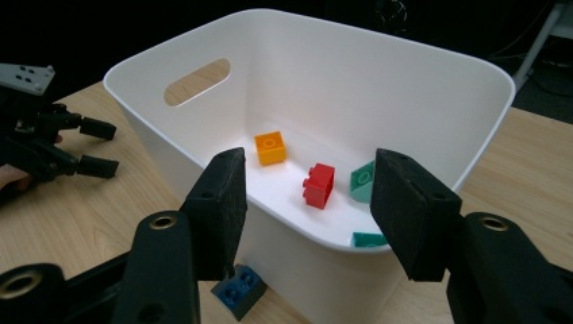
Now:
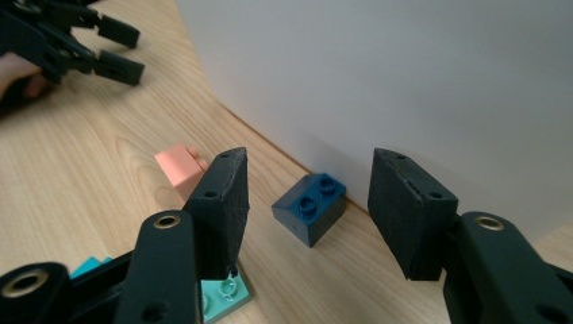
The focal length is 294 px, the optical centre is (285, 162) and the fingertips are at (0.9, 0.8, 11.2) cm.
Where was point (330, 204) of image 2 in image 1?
[248, 291]
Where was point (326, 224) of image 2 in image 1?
[249, 303]
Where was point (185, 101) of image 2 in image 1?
[152, 193]
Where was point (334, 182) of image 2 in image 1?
[250, 274]
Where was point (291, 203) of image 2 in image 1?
[219, 292]
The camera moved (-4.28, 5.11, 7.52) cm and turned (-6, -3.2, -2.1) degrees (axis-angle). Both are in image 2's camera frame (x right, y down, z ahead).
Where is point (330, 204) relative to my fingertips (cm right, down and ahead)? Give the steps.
Match in image 1: (248, 291)
Lens distortion: small
Without the rotation = (248, 291) rotated by (6, 3.2, 2.1) degrees = (262, 254)
Disparity in x = 262 - 330 = -68 px
Pixels from centre = 262 - 285 = -23 px
Depth = (focal length × move right - pixels from centre × move ahead) / disparity = (294 × (-4.28) - (-23) × 7.52) / (-68) = (-1258.32 - (-172.96)) / (-68) = -1085.36 / (-68) = 16.0 cm
Right of the camera = (x - centre x) × depth / focal length = (330 - 285) × 16.0 / 294 = 2.4 cm
Down from the camera = (y - centre y) × depth / focal length = (204 - 162) × 16.0 / 294 = 2.3 cm
From the fingertips = (right, down, depth) - fingertips = (2.4, 2.3, 16.0) - (0.9, 0.8, 11.2) = (1.5, 1.5, 4.8) cm
If I closed now, would that point be between the fingertips? no
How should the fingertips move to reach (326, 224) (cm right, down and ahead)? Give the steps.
Match in image 1: (249, 303)
Lens distortion: small
Without the rotation = (249, 303) rotated by (6, 3.2, 2.1) degrees = (262, 265)
Disparity in x = 262 - 326 = -64 px
Pixels from centre = 262 - 285 = -23 px
Depth = (focal length × move right - pixels from centre × move ahead) / disparity = (294 × (-4.28) - (-23) × 7.52) / (-64) = (-1258.32 - (-172.96)) / (-64) = -1085.36 / (-64) = 17.0 cm
Right of the camera = (x - centre x) × depth / focal length = (326 - 285) × 17.0 / 294 = 2.4 cm
Down from the camera = (y - centre y) × depth / focal length = (224 - 162) × 17.0 / 294 = 3.6 cm
From the fingertips = (right, down, depth) - fingertips = (2.4, 3.6, 17.0) - (0.9, 0.8, 11.2) = (1.5, 2.8, 5.8) cm
If I closed now, would that point be between the fingertips? no
